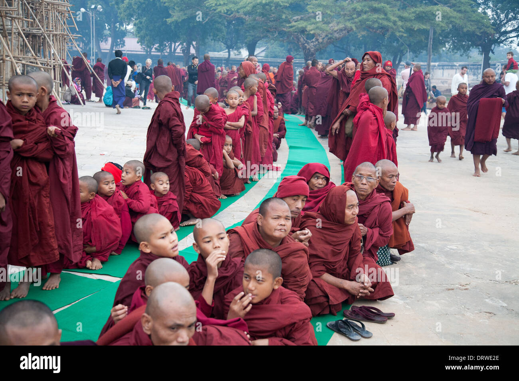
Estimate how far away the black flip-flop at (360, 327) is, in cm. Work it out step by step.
Edges: (349, 319), (368, 338)
Actual size ≈ 19.9 cm
Apparent size = √((368 − 349)² + (338 − 319)²) = 27 px
Focal length ≈ 500 px
Distance from the camera = focal length × actual size ÷ apparent size = 500 × 19.9 ÷ 27 = 368.5 cm
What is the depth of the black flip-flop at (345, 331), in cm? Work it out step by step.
Edges: (328, 322), (360, 338)
Actual size ≈ 26.4 cm
Apparent size = √((360 − 328)² + (338 − 322)²) = 36 px
Distance from the camera = focal length × actual size ÷ apparent size = 500 × 26.4 ÷ 36 = 366.7 cm
